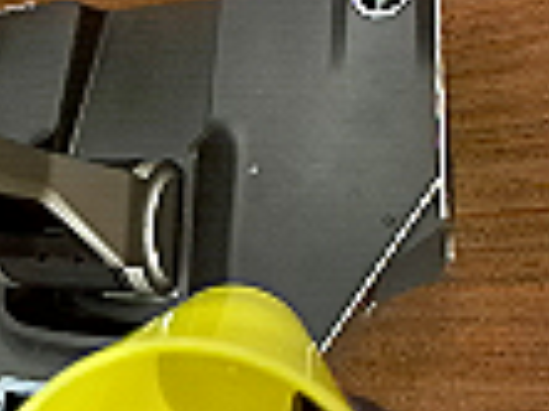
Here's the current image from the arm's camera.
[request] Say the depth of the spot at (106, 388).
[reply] 4.9 inches.
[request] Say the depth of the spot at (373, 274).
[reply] 15.5 inches.
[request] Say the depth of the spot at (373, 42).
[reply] 17.7 inches.
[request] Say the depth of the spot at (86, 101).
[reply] 21.8 inches.
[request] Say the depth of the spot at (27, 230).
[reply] 12.1 inches.
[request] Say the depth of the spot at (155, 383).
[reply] 5.6 inches.
